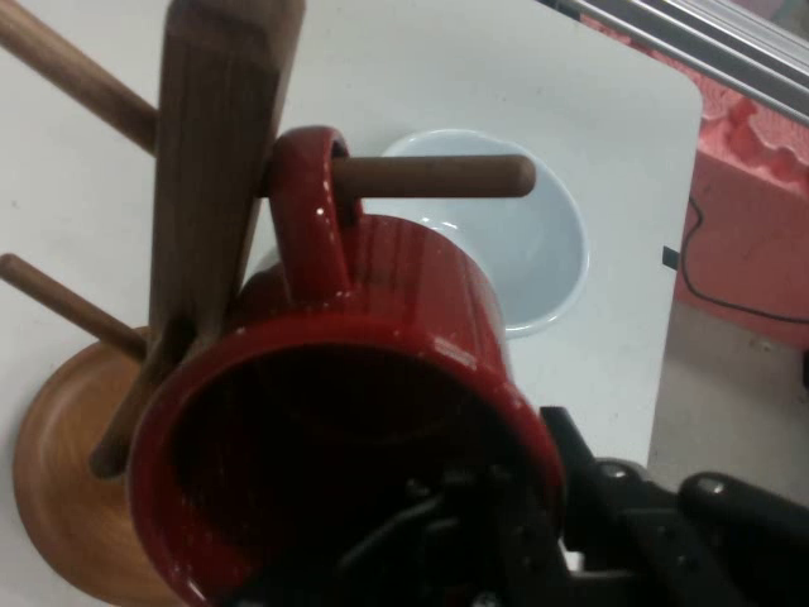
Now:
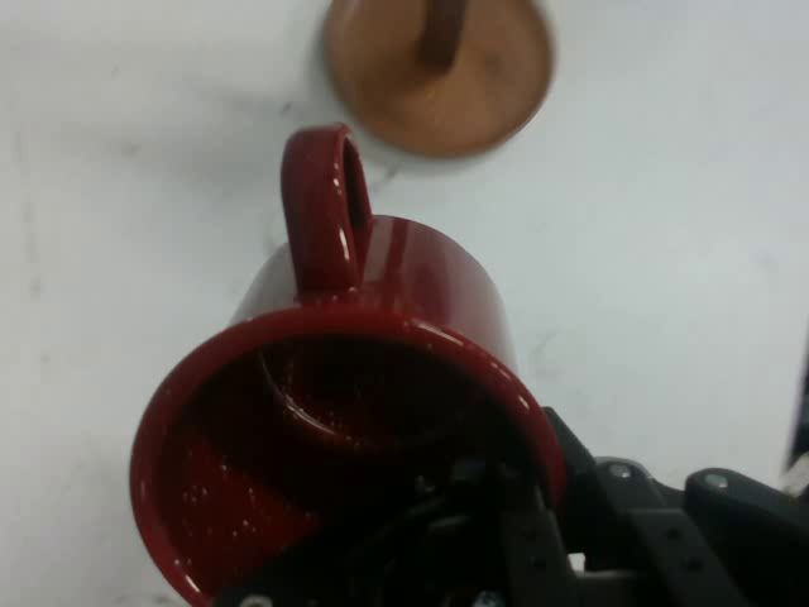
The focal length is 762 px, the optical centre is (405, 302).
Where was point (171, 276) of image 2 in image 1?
out of view
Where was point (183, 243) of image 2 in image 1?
out of view
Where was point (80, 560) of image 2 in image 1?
out of view
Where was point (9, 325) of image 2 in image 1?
out of view
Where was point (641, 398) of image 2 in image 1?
out of view
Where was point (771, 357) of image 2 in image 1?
out of view
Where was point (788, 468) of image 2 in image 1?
out of view
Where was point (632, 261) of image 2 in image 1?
out of view
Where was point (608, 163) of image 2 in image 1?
out of view
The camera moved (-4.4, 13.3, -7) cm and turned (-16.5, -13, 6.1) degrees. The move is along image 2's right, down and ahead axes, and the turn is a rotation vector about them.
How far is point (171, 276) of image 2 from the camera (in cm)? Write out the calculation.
In image 1: out of view, so can't triangulate
Depth ≈ 45.1 cm
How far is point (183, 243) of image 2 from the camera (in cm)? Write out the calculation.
In image 1: out of view, so can't triangulate
Depth ≈ 45.6 cm
